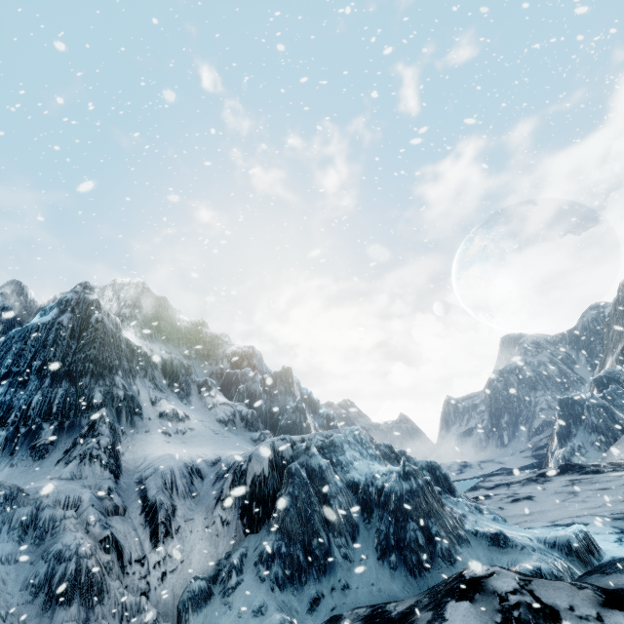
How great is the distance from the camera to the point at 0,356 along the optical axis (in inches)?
712

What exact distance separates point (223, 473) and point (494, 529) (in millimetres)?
9692

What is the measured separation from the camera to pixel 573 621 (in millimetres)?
4875

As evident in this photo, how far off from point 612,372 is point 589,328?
46.6m

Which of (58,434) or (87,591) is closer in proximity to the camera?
(87,591)

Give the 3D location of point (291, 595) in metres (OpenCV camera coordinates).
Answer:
(-0.56, 7.60, 8.37)

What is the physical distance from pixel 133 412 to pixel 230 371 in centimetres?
1341

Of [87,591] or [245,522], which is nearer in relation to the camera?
[87,591]

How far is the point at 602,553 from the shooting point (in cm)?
916

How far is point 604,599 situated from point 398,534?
5112 millimetres

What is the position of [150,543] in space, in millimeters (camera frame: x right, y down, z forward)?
(-4828, 6929, 9336)

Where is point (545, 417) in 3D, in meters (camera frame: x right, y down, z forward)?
(47.55, 21.54, 63.53)

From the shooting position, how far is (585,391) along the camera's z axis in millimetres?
68062

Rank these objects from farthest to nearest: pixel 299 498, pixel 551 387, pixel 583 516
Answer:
pixel 551 387, pixel 583 516, pixel 299 498

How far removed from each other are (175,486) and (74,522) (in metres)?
3.88

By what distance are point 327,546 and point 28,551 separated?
7639 millimetres

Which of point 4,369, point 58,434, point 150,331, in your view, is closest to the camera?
point 58,434

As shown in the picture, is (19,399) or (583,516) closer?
(583,516)

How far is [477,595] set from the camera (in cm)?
570

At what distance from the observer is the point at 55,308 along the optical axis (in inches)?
846

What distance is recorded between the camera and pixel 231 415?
2444 centimetres

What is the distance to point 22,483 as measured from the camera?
12766mm

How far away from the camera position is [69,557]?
283 inches
